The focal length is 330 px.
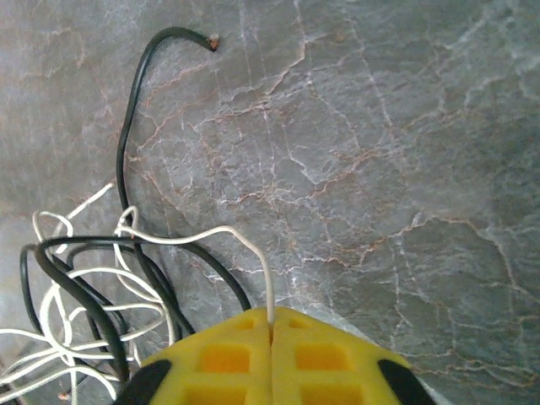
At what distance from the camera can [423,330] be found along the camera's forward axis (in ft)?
0.279

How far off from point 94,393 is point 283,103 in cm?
22.5

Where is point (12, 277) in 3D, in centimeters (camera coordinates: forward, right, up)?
(29.3, -23.4, -6.9)

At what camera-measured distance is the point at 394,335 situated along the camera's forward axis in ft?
0.295

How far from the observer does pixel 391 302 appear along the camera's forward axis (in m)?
0.090

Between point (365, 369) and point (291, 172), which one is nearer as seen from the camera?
point (365, 369)

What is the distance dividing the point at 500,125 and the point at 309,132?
0.048m

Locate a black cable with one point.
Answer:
(128,124)

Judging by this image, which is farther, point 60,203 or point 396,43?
point 60,203

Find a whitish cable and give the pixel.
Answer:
[173, 241]

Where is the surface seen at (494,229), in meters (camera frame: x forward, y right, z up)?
(0.074, 0.050, -0.007)

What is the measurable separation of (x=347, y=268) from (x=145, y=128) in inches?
4.27

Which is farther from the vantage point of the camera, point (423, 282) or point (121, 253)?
point (121, 253)

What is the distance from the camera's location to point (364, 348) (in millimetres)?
68

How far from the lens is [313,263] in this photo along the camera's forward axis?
0.338 ft

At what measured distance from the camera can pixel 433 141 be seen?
3.12 inches

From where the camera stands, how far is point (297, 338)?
7.2 centimetres

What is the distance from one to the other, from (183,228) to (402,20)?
0.352 ft

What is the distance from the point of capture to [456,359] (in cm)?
8.1
